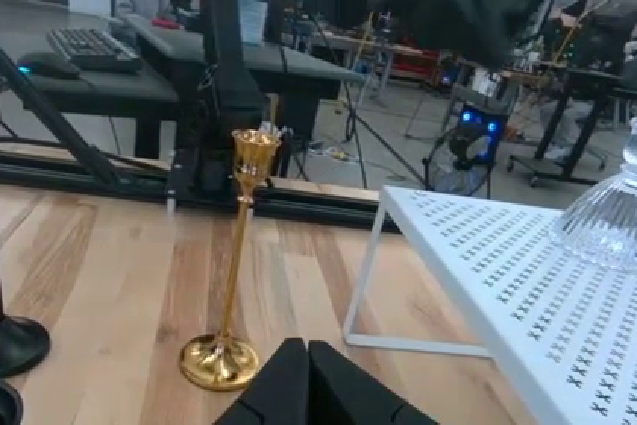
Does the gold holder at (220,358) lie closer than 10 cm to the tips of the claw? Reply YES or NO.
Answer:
NO.
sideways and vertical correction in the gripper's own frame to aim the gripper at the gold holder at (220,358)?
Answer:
Left by 4.3 cm / down by 14.6 cm.
